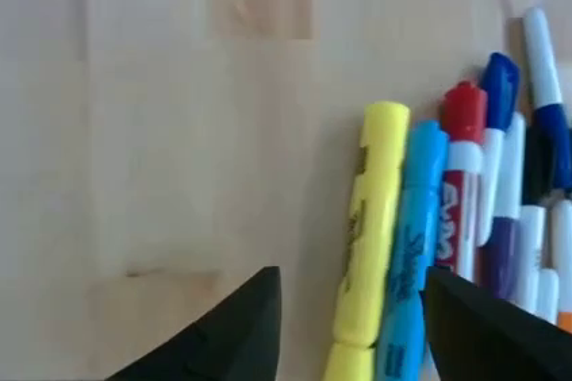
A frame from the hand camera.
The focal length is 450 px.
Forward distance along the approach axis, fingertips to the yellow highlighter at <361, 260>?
It's 4.8 cm.
